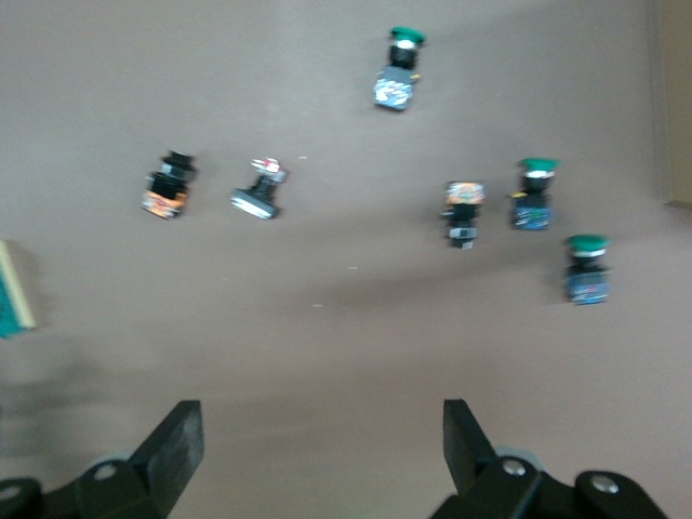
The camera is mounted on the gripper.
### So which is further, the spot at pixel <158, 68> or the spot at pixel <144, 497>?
The spot at pixel <158, 68>

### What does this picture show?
It shows several small switch-like parts, some with green tops, scattered on a plain grey surface in front of two black gripper fingers.

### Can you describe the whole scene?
Six small dark parts lie scattered on a smooth grey surface, and three of them have green caps. Two black gripper fingers reach in from the bottom of the view. A teal and cream object is partly visible at the left edge, and a tan object or panel is at the upper right.

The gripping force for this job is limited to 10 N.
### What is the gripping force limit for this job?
The gripping force limit is 10 N.

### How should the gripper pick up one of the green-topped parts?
Gently, by the sides of its body.

